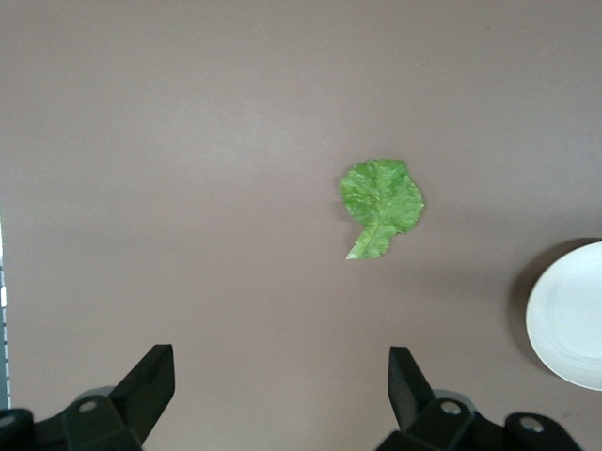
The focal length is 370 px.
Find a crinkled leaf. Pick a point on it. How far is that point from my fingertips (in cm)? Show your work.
Where the fingertips would meet: at (281, 367), depth ≈ 16.4 cm
Crinkled leaf: at (381, 196), depth ≈ 56.1 cm
Forward = object depth − fingertip depth = 56.1 − 16.4 = 39.7 cm
Right of the fingertips ≈ 12.9 cm
Down from the fingertips ≈ -11.3 cm
Straight-line distance = √(forward² + right² + down²) = √(39.7² + 12.9² + (-11.3)²) = 43.2 cm
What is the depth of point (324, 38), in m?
0.549
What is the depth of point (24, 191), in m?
0.678
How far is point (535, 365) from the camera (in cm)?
56.8
